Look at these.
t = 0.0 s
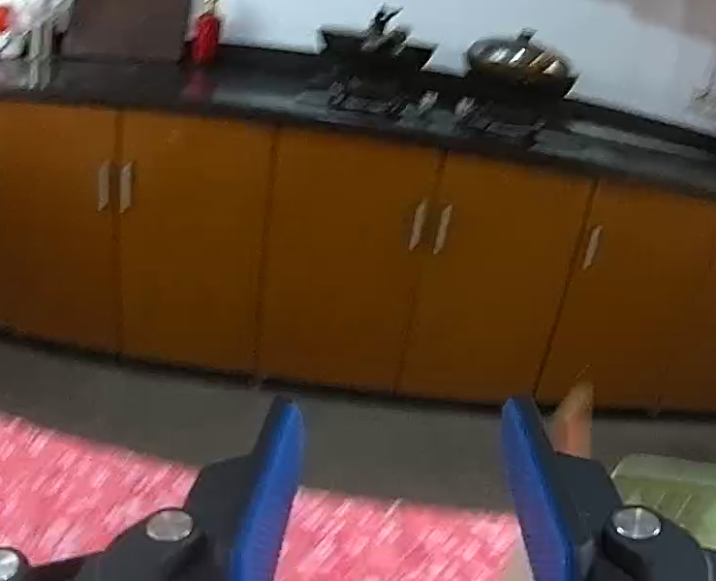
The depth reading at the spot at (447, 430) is 155 cm.
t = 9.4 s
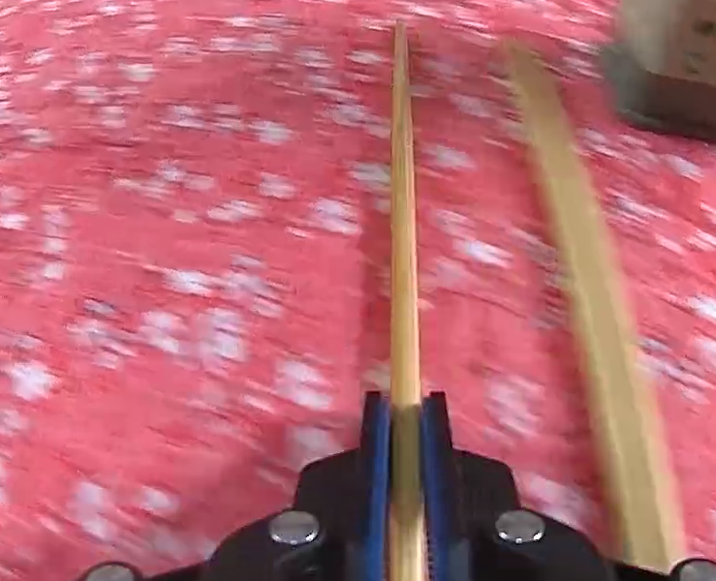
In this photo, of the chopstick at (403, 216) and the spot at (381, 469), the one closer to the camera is the spot at (381, 469).
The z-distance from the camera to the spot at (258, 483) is 12 cm.
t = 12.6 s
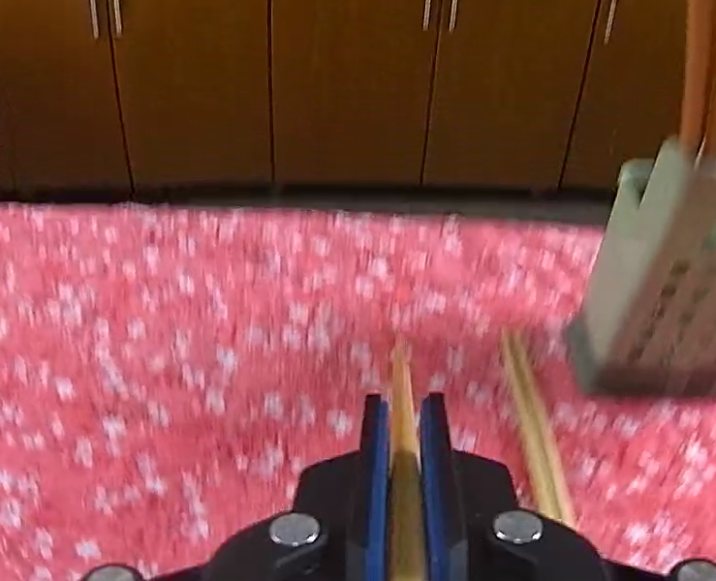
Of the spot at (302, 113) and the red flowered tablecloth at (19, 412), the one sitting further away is the spot at (302, 113).
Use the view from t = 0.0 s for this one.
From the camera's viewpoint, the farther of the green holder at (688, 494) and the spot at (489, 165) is the spot at (489, 165).
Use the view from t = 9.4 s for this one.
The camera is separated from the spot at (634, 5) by 18 cm.
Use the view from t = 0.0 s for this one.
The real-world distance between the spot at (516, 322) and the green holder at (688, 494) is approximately 120 cm.
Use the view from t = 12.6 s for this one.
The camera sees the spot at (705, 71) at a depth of 16 cm.
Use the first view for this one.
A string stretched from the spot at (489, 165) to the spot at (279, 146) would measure 47 cm.
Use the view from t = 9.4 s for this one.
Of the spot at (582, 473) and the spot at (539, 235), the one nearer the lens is the spot at (582, 473).
